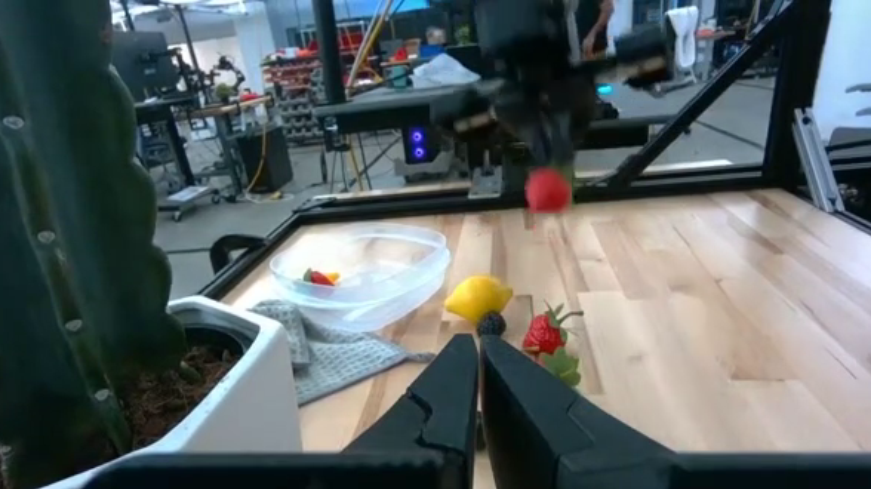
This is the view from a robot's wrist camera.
**Question:** Of the dark berry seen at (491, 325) and the cactus, how many sit further left in the photo than the cactus: one or none?
1. one 2. none
**Answer:** 2

**Question:** Wedging a spacer between the small red plastic strawberry seen at (545, 338) and the cactus, should it be placed just right or left of the cactus in the image?
1. left 2. right
**Answer:** 2

